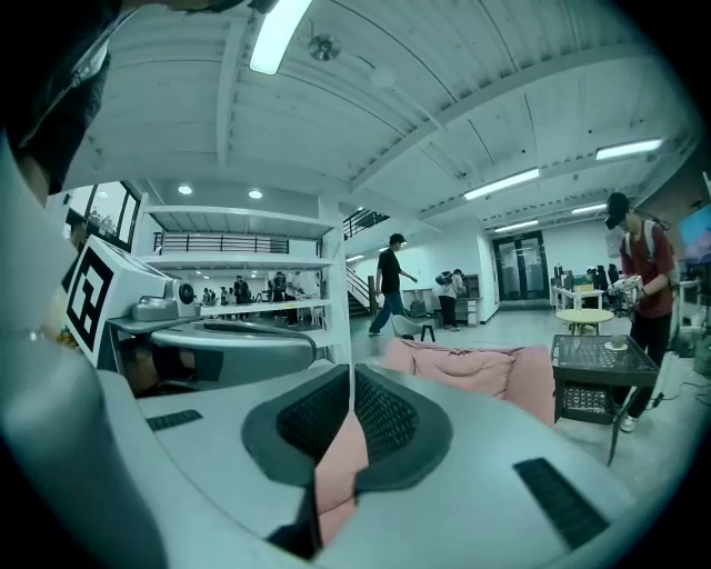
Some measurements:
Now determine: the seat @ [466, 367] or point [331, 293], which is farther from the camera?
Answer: Point [331, 293]
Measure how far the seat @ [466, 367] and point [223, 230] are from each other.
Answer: 254.7 centimetres
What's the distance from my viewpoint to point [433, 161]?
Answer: 222.9 centimetres
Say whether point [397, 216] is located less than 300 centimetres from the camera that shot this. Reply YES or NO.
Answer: NO
